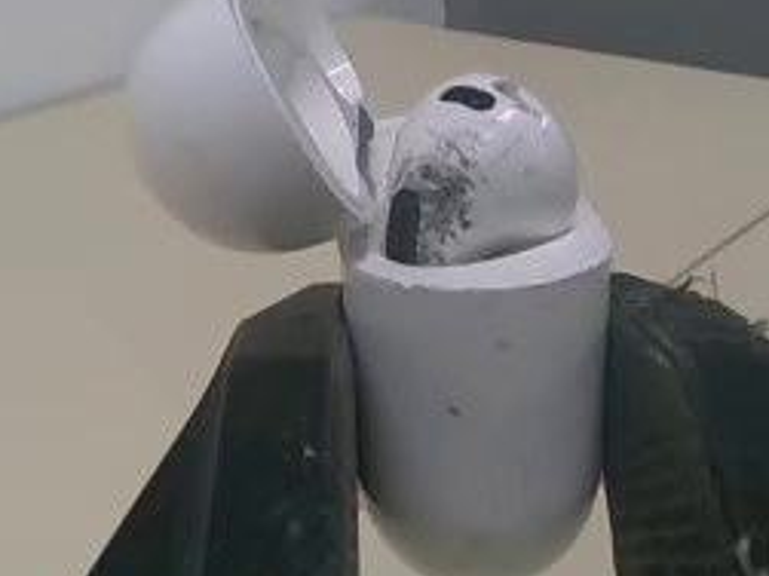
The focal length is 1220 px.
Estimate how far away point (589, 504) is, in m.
0.090
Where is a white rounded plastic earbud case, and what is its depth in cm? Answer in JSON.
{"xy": [479, 356], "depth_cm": 8.0}
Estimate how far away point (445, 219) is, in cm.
8.0
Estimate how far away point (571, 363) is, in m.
0.082
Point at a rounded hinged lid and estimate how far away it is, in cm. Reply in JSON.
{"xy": [252, 130], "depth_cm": 7.8}
